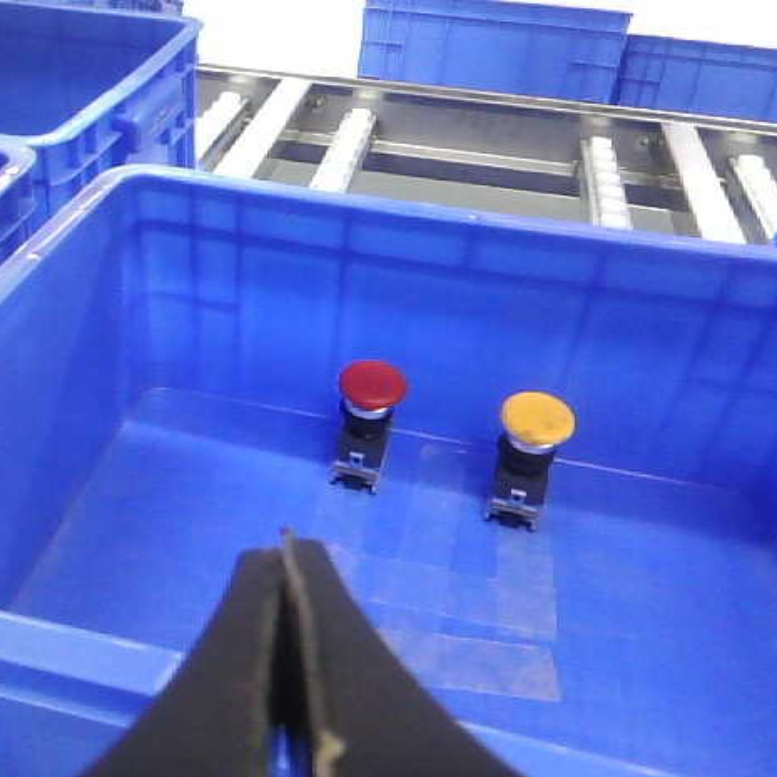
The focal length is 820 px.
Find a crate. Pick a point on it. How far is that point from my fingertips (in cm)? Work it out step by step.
Where the fingertips would meet: at (284, 606), depth ≈ 11.7 cm
Crate: at (523, 49), depth ≈ 110.7 cm
Ahead = object depth - fingertip depth = 110.7 - 11.7 = 99.0 cm
Right of the fingertips ≈ 32.7 cm
Down from the fingertips ≈ -48.1 cm
Total distance = sqrt(ahead^2 + right^2 + down^2) = sqrt(99.0^2 + 32.7^2 + (-48.1)^2) = 114.8 cm
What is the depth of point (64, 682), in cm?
22.6
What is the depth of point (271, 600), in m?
0.096
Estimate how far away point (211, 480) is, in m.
0.483
